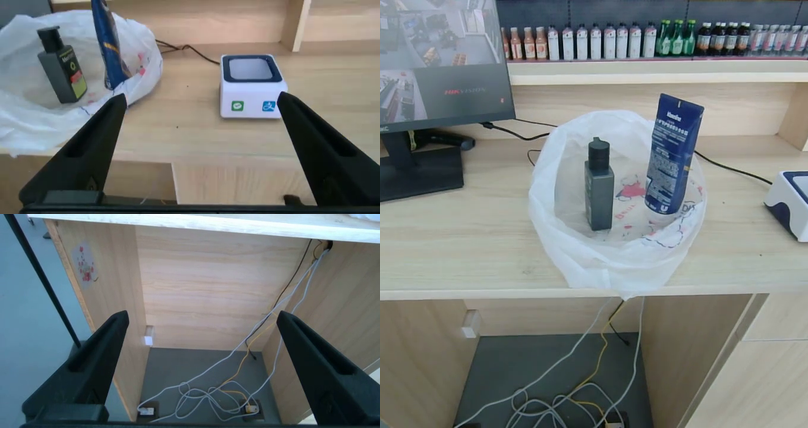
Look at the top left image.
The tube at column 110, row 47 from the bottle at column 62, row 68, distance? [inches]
roughly 4.4 in
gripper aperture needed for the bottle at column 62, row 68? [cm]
I'd put it at 6.1 cm.
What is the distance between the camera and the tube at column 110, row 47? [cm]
I'd say 31.2 cm.
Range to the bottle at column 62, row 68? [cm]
The bottle at column 62, row 68 sits about 35.1 cm away.
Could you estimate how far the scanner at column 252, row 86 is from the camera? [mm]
It's roughly 291 mm from the lens.
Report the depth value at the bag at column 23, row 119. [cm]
About 30.4 cm.
